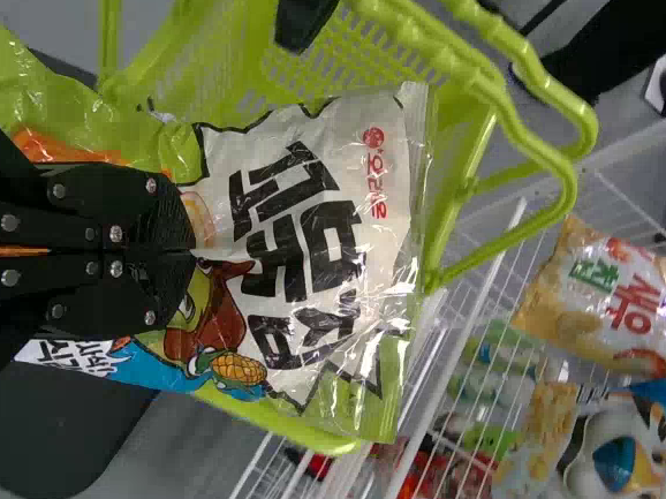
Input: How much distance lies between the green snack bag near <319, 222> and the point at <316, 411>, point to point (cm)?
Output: 7.6 centimetres
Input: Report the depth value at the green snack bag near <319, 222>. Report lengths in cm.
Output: 18.2 centimetres
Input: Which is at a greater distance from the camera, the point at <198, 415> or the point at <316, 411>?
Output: the point at <198, 415>
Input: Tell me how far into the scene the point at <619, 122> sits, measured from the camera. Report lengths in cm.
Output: 185.2 centimetres
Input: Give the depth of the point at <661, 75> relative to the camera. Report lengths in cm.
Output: 202.6 centimetres
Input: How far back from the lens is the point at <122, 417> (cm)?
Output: 69.8 centimetres
